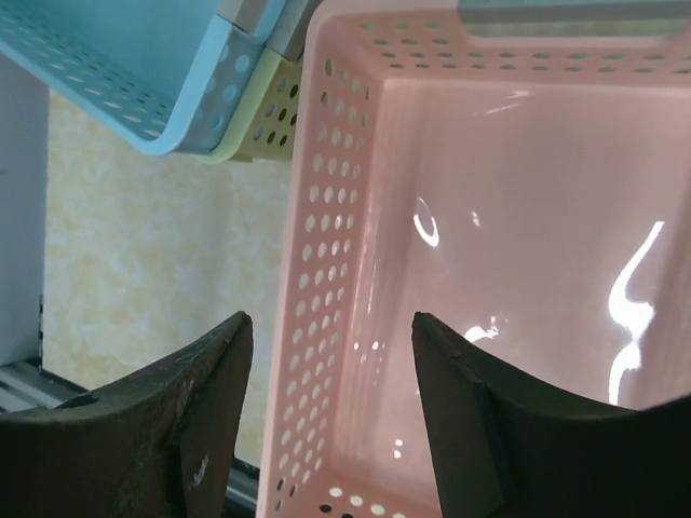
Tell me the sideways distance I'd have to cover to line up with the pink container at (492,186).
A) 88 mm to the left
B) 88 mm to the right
B
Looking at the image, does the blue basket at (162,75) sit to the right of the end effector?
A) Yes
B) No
B
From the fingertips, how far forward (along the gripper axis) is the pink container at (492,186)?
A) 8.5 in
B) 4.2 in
B
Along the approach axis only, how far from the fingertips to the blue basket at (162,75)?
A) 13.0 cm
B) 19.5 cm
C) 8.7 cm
B
